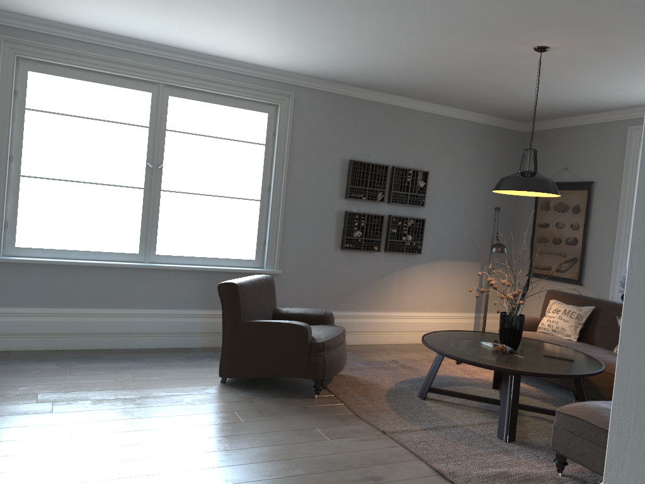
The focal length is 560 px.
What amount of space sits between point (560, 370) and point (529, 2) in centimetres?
233

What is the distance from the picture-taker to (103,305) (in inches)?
196

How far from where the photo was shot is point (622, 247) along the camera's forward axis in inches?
224

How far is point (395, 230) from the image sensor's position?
6.17 m

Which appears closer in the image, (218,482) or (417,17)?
(218,482)

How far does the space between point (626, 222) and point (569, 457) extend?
3.41 m

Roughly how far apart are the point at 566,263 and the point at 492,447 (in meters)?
3.39

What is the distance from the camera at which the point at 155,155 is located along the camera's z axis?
5.11 m

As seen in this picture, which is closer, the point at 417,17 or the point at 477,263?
the point at 417,17

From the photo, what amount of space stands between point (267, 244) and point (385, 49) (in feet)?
7.23

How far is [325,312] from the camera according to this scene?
477 centimetres

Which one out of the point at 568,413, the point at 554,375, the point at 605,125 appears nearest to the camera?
the point at 568,413

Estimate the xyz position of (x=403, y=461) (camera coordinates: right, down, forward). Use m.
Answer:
(0.46, 1.28, 3.20)

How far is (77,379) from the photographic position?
4.08 metres

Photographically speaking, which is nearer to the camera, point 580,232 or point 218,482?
point 218,482

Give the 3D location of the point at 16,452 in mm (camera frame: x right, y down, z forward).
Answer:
(-1567, 1098, 2862)

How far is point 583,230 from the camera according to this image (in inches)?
240

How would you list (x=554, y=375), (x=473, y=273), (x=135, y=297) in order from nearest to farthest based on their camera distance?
1. (x=554, y=375)
2. (x=135, y=297)
3. (x=473, y=273)

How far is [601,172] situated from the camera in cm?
598

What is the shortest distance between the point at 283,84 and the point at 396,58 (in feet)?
4.34

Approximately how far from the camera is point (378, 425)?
3.70 meters

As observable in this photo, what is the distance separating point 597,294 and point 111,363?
4860 mm

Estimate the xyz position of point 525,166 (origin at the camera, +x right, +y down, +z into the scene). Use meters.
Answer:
(2.53, -0.89, 6.97)
